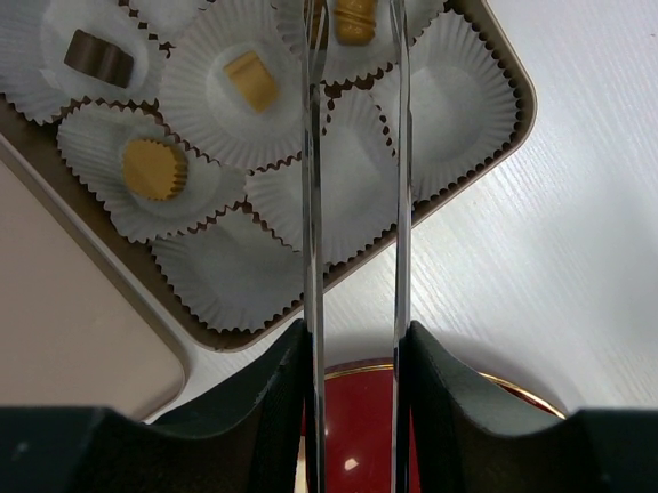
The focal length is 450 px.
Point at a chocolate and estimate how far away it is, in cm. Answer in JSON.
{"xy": [99, 59], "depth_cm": 19.4}
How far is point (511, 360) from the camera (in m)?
0.277
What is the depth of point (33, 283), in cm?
24.5
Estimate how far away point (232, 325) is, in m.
0.221
